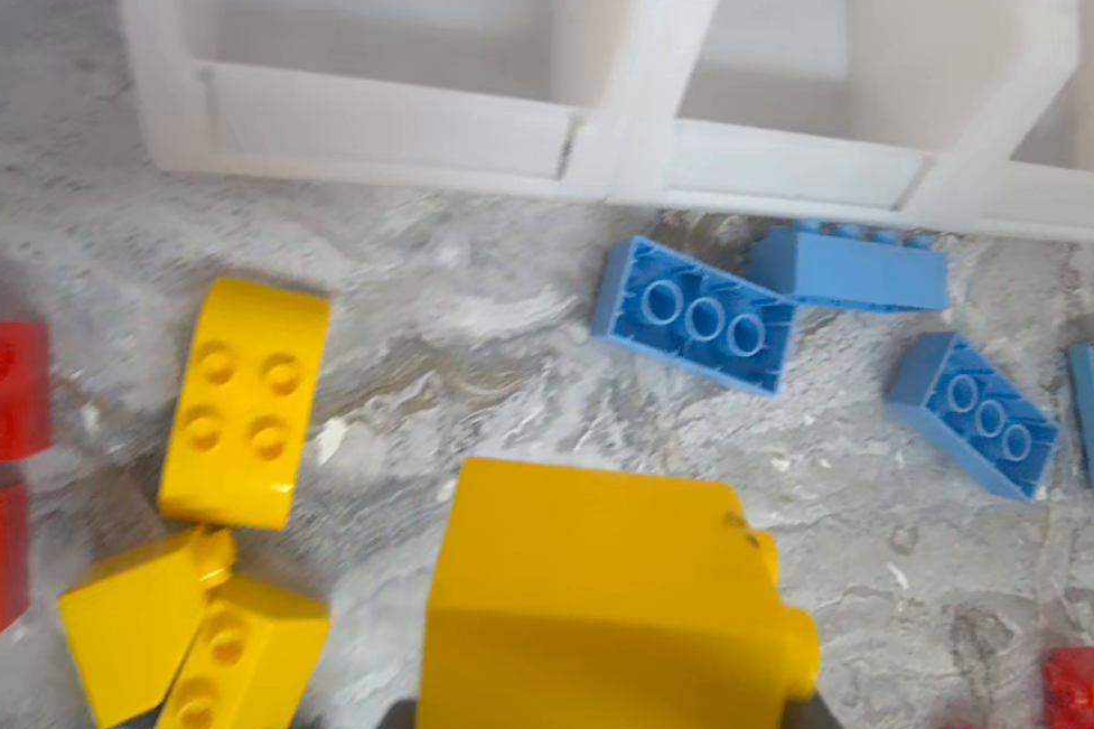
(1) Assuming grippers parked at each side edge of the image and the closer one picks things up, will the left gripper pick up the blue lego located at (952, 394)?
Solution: No.
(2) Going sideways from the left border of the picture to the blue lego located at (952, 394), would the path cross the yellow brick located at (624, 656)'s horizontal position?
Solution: Yes.
